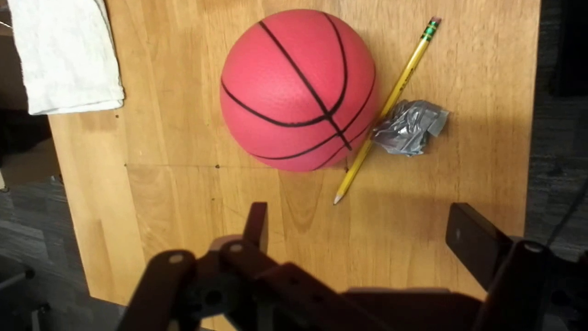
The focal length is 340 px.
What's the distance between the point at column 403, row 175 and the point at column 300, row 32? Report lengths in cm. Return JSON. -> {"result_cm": 16.0}
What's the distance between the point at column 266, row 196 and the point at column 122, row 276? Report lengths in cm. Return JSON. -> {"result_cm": 30.5}
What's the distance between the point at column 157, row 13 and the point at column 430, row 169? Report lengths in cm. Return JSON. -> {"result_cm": 32.5}
